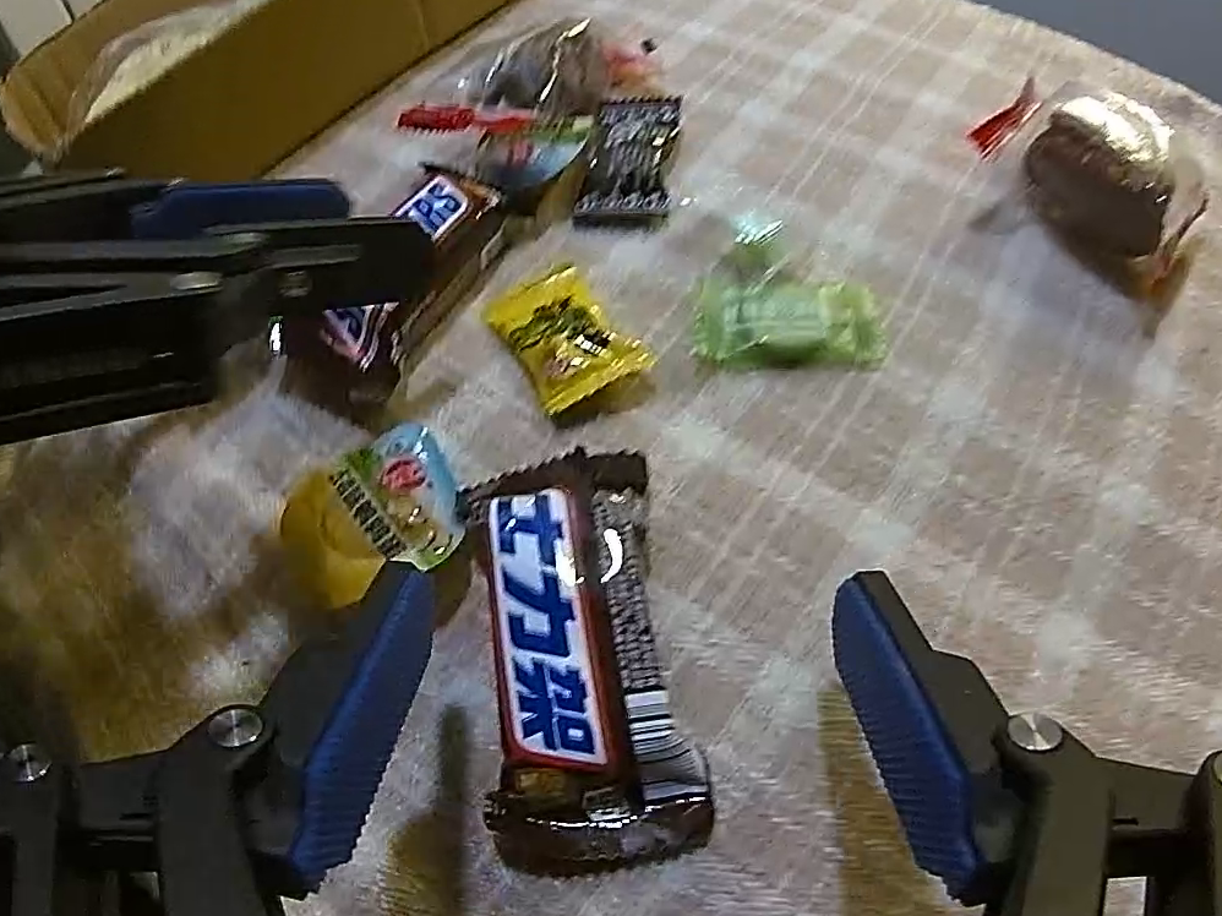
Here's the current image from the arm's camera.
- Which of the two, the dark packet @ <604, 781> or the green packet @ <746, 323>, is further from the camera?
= green packet
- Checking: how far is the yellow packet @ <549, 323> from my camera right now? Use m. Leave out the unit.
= 0.191
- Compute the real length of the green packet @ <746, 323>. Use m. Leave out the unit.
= 0.048
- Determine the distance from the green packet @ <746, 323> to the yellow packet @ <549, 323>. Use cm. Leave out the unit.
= 5.0
